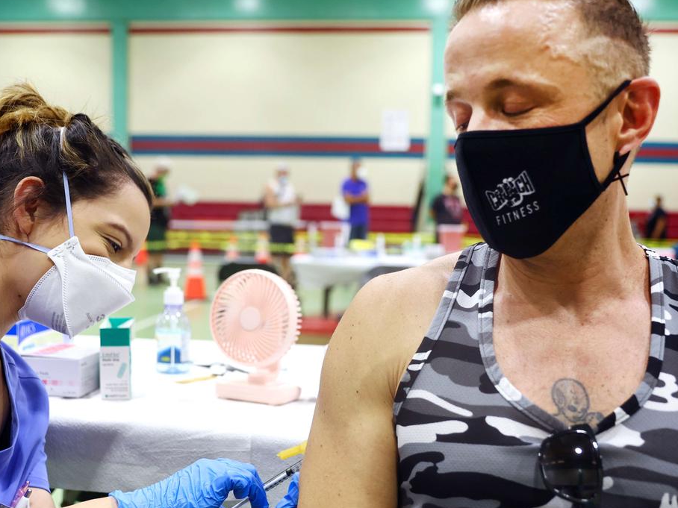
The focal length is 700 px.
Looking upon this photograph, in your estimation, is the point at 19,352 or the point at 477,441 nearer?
the point at 477,441

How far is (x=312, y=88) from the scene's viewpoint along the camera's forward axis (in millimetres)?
13981

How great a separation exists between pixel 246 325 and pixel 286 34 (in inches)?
491

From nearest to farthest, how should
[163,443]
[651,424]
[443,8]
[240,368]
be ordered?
1. [651,424]
2. [163,443]
3. [240,368]
4. [443,8]

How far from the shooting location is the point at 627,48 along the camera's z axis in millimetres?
1056

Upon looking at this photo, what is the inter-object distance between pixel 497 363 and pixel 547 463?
161mm

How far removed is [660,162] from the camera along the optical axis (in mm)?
13616

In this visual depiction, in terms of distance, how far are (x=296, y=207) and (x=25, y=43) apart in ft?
23.9

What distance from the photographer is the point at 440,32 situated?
1334 cm

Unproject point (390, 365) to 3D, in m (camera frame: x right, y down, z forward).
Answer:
(0.08, 0.17, 1.10)

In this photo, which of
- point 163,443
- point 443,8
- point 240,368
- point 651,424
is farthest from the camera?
point 443,8

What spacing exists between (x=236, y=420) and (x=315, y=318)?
6.00 metres

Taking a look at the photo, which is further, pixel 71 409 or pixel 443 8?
pixel 443 8

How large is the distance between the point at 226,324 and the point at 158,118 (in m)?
12.6

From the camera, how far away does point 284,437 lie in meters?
1.97

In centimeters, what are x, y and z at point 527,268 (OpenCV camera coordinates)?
(31, 2, 116)

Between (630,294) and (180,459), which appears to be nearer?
(630,294)

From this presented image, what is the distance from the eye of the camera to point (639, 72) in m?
1.08

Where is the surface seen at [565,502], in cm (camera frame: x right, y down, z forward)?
(32, 35, 100)

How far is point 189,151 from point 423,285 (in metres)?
13.6

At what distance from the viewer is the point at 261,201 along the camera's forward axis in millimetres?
14067

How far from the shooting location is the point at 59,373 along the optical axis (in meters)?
2.24

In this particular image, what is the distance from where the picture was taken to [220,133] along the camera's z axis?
1420 centimetres
